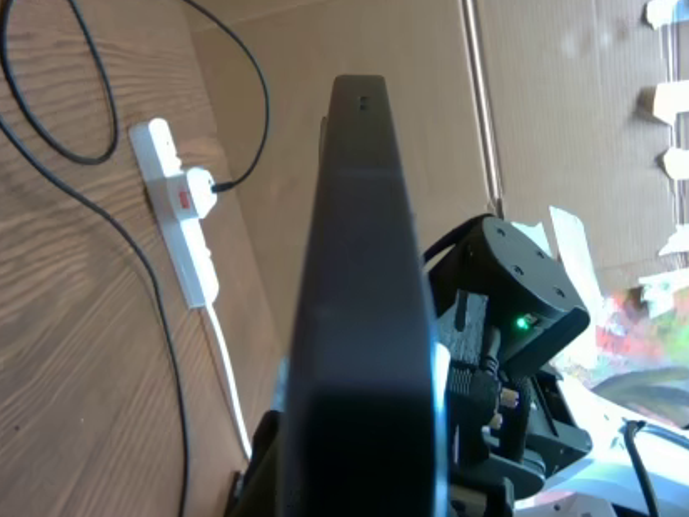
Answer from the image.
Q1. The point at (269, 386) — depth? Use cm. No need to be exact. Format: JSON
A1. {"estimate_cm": 87}

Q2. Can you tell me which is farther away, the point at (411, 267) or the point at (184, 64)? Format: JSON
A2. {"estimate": "point at (184, 64)"}

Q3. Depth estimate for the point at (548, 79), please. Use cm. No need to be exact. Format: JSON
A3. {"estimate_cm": 88}

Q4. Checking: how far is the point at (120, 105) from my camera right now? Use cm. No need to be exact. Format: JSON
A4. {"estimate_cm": 54}

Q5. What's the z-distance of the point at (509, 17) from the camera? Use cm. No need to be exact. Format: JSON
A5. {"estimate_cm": 85}

